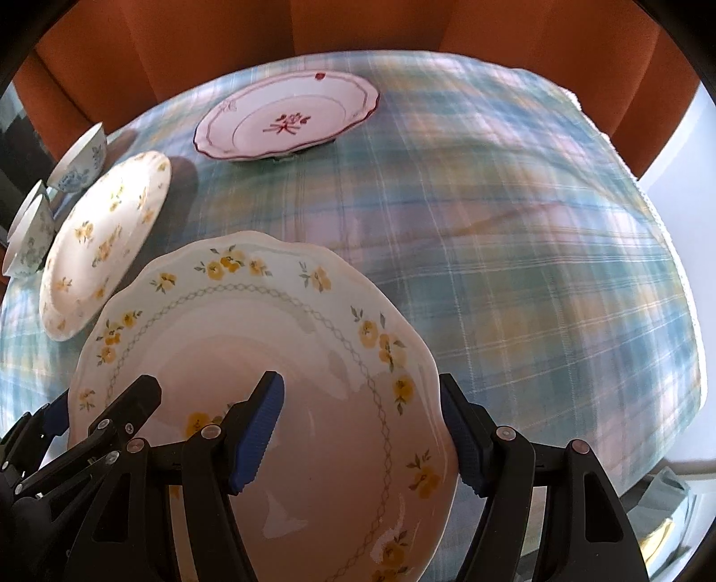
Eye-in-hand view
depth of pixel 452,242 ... 168 mm
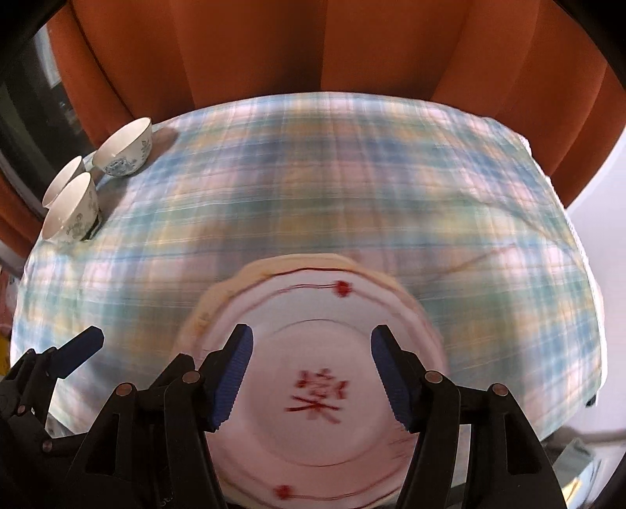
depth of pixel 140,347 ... 190 mm
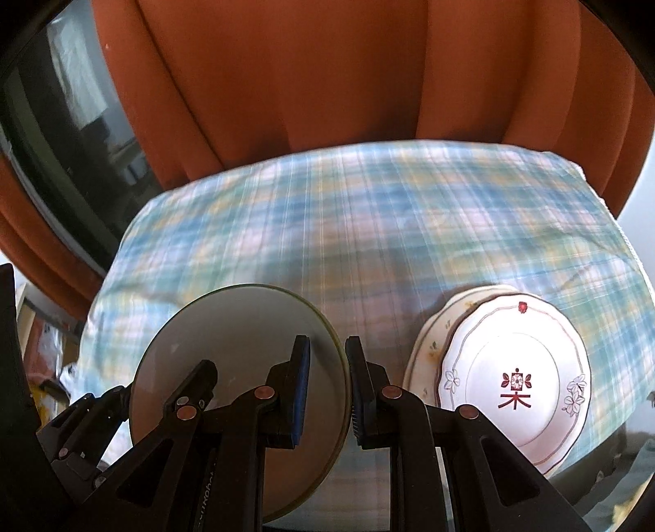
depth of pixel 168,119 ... 352 mm
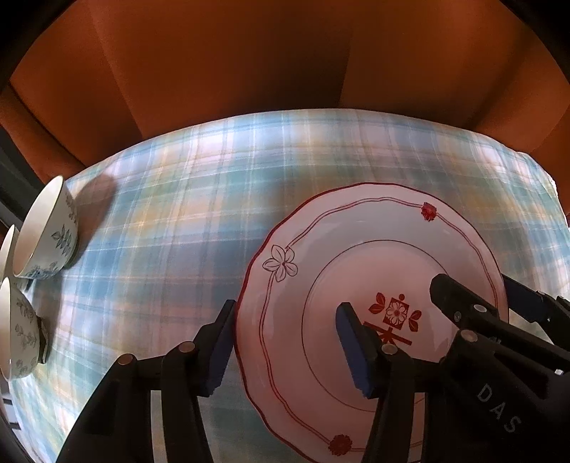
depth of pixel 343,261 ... 133 mm
